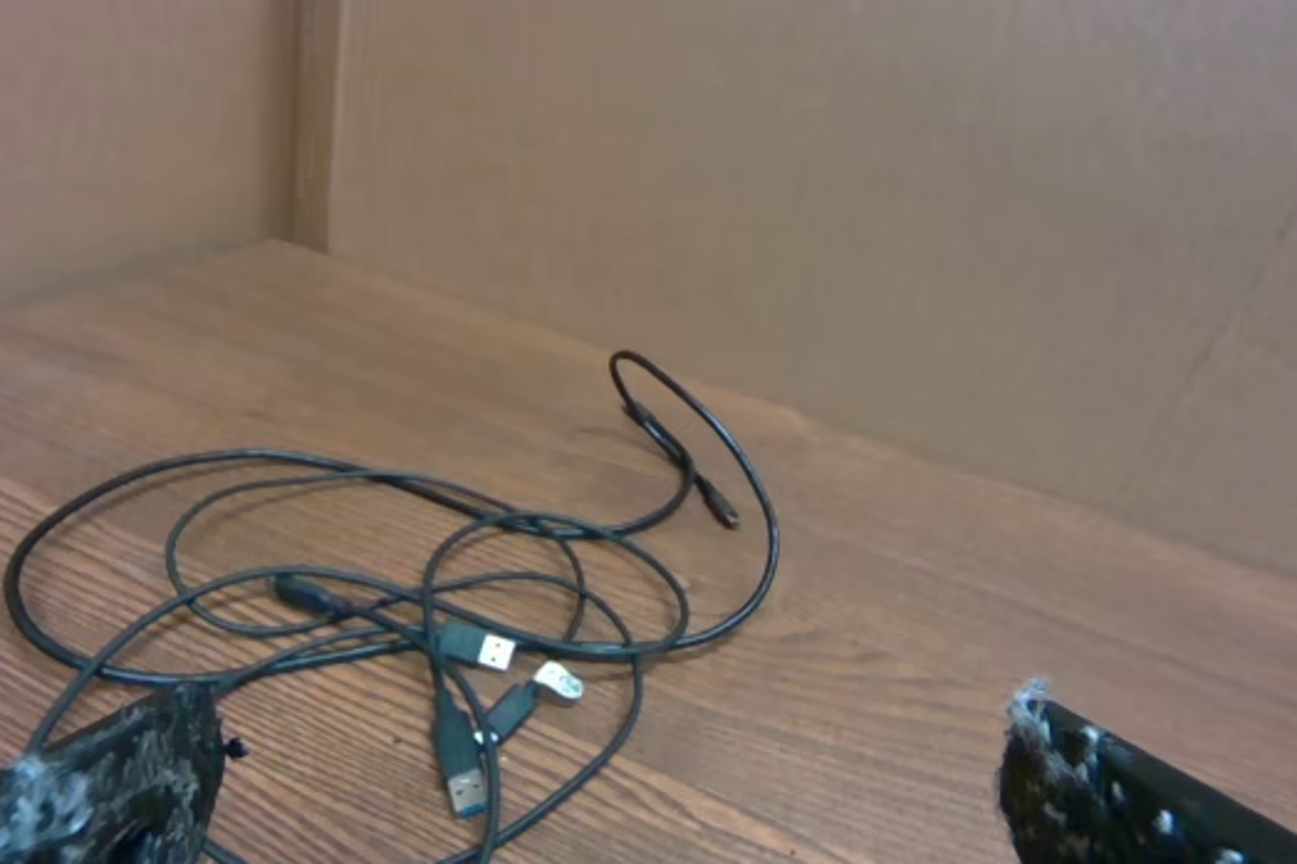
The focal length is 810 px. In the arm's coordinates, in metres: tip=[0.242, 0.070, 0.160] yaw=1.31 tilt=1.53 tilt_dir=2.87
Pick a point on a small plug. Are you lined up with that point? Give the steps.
Small plug: at (469, 644)
Spot straight below the gripper: below the image
Gap right in the image ≈ -0.031 m
Gap up in the image ≈ 0.184 m
Image right, in the arm's axes = (cos(yaw), sin(yaw)) = (cos(1.31), sin(1.31)) = (0.258, 0.966)
Image up, in the arm's axes = (-sin(yaw), cos(yaw)) = (-0.966, 0.258)
Move = gap right × image right + gap up × image up = -0.031 × (0.258, 0.966) + 0.184 × (-0.966, 0.258) = (-0.186, 0.018) m
Goal = tip + move = (0.242, 0.070) + (-0.186, 0.018) = (0.056, 0.088) m
Length of the move = √((-0.186)² + 0.018²) = 0.187 m
Lined up (within 0.02 m)? 0.187 ≥ 0.02, so no
